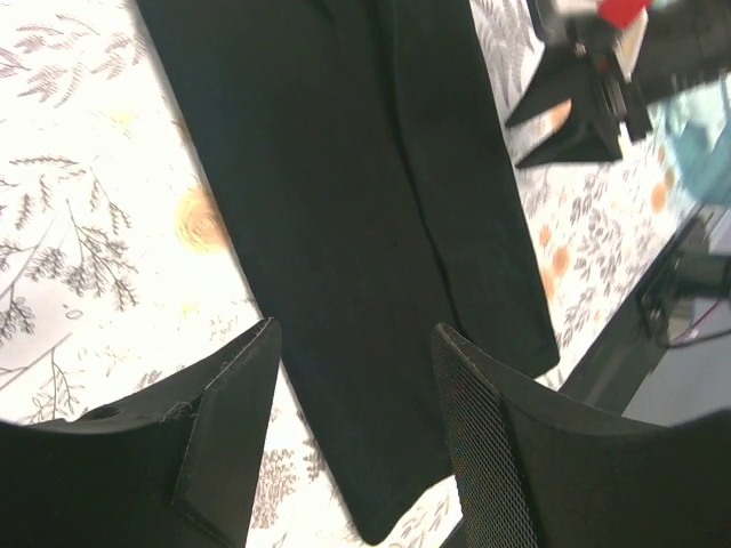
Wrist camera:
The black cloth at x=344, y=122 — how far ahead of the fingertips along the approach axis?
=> ~7.6 in
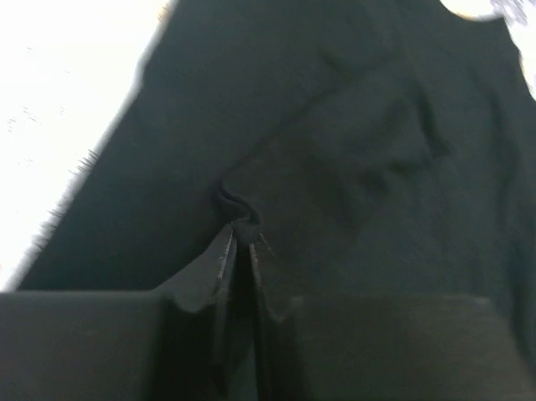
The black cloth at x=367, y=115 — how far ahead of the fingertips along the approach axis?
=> ~2.7 in
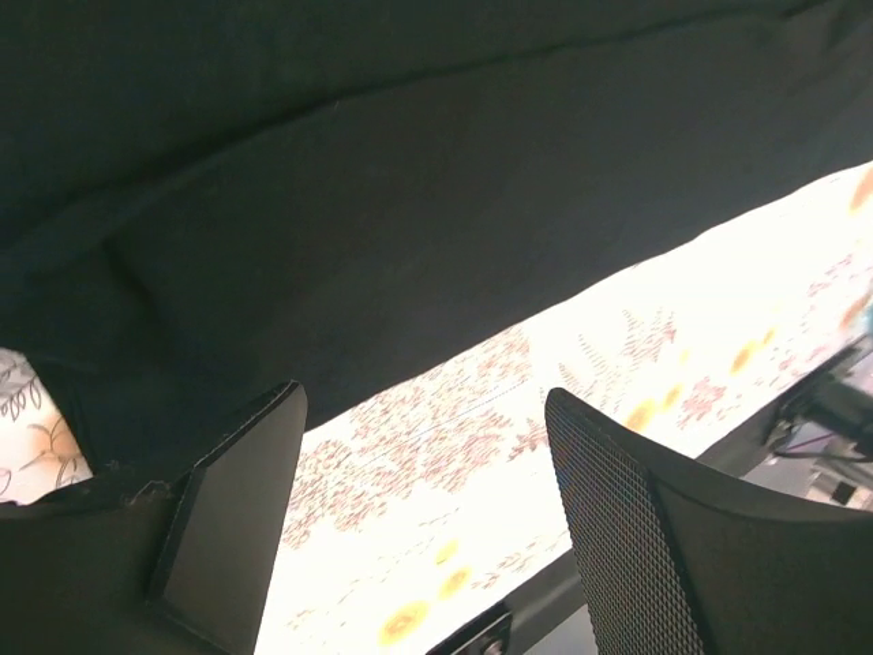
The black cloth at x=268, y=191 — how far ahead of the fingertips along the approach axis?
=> ~2.0 in
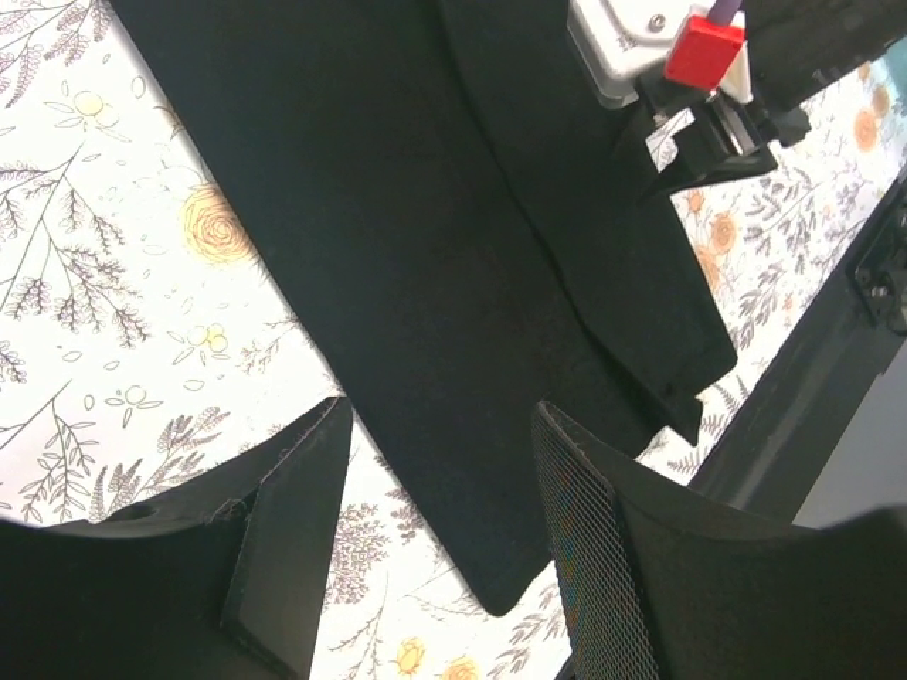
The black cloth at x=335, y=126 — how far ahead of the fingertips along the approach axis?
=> ~7.1 in
